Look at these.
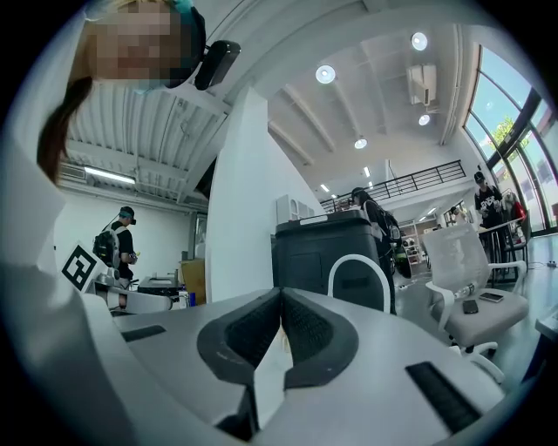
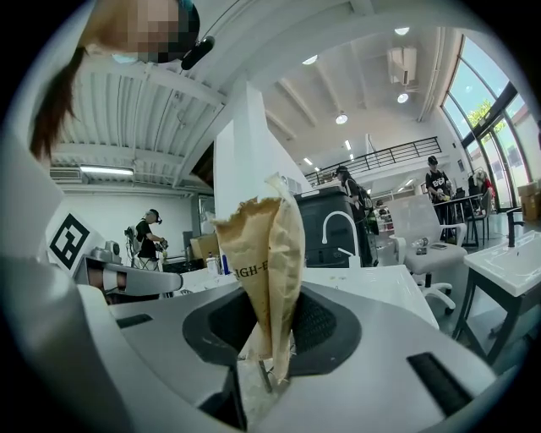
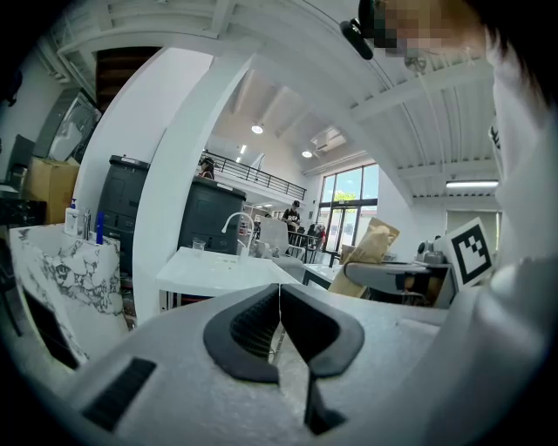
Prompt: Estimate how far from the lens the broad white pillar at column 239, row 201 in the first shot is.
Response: 60 centimetres

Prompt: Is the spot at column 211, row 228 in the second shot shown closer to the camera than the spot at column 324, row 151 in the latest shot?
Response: yes

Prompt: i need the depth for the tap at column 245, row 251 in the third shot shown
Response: 92 centimetres

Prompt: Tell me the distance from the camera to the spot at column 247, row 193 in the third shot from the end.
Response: 64 centimetres

